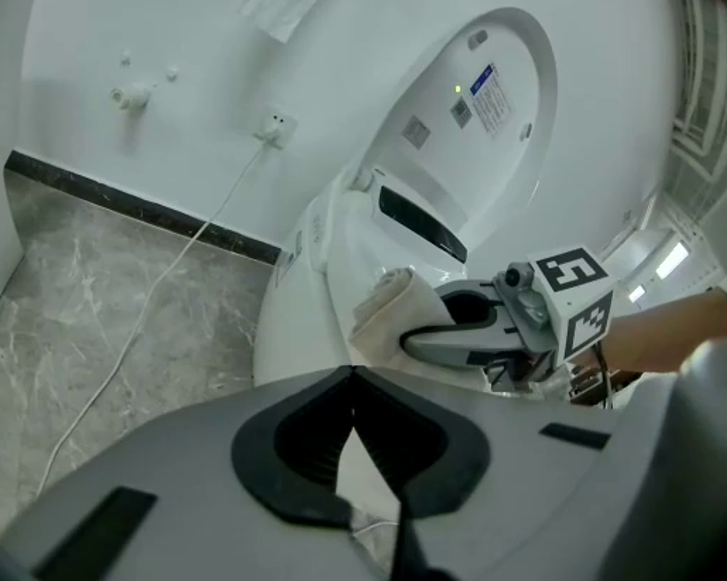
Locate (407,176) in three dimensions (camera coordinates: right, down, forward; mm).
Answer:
(84, -209, 357)

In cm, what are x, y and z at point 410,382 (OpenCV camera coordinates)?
(2.2, 4.4, 9.7)

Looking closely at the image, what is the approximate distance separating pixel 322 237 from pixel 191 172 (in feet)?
1.592

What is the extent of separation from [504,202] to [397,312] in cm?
49.4

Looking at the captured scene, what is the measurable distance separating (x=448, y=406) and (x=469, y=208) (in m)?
0.508

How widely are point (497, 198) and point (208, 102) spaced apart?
0.733 meters

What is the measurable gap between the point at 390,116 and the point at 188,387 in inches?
25.21

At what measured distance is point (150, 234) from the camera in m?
0.462

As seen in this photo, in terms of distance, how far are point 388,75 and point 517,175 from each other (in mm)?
394

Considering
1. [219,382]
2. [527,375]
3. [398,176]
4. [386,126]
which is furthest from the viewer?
[219,382]

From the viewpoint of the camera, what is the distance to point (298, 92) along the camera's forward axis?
13.28 inches

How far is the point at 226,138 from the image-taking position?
1.227 feet

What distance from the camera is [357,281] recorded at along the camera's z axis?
224 millimetres

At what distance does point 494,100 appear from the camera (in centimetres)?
29.2

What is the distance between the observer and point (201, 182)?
0.438 meters

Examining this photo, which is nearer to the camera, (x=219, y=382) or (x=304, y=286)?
(x=304, y=286)

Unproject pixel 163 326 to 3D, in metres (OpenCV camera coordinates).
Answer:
(-0.486, 0.103, 0.397)

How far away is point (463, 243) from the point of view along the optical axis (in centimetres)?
50.5

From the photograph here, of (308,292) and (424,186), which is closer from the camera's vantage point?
(308,292)

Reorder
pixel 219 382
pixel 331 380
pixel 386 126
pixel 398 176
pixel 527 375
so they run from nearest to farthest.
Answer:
pixel 331 380 < pixel 527 375 < pixel 386 126 < pixel 398 176 < pixel 219 382

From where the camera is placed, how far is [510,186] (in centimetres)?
44.3

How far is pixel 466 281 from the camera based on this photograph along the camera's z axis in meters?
0.229

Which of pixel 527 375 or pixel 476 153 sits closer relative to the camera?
pixel 527 375
